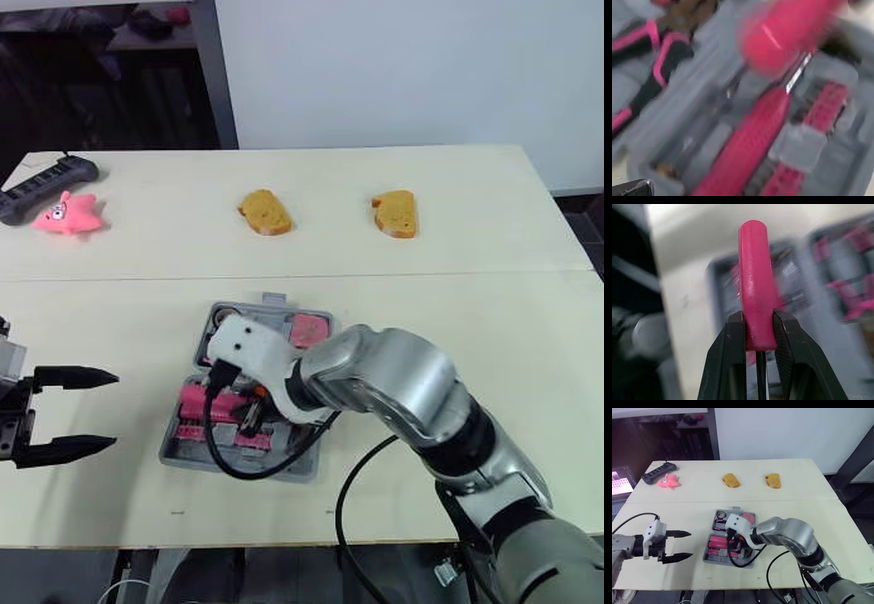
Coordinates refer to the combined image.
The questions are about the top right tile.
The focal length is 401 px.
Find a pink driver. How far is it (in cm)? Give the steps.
Location: (745, 147)
Opposite edges: (740, 123), (771, 144)
Size in pixels = √((771 - 740)² + (144 - 123)²) = 37 px
Real size ≈ 2.1 cm
Distance from the camera = focal length · real size / size in pixels = 401 · 2.1 / 37 = 22.8 cm
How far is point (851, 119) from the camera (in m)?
0.251
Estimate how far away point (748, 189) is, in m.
0.214
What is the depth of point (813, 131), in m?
0.236
